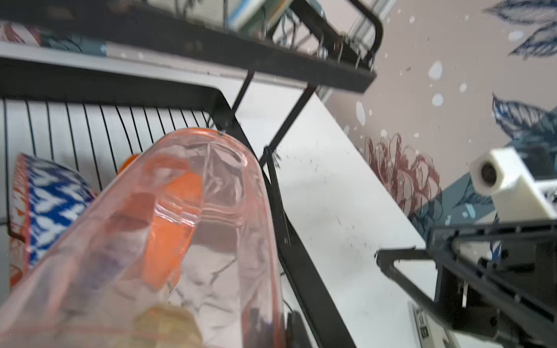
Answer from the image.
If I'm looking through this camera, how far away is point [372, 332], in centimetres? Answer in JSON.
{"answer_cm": 36.9}
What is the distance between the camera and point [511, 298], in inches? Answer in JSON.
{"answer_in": 5.6}
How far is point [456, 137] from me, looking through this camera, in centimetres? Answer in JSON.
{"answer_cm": 56.9}
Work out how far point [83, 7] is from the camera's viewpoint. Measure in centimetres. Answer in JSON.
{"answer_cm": 8.8}
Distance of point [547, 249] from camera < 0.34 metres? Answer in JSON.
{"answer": true}
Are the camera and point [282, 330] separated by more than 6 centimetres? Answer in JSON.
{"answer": true}
